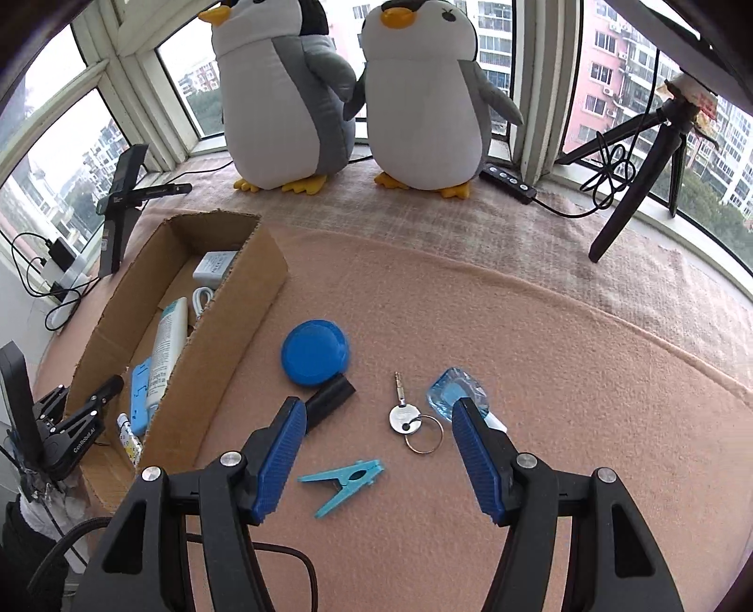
the blue disc - width ... 4.9 cm
depth of the silver key ... 18.2 cm
the silver key @ (401, 415) distance from the blue disc @ (315, 351) ... 7.3 cm
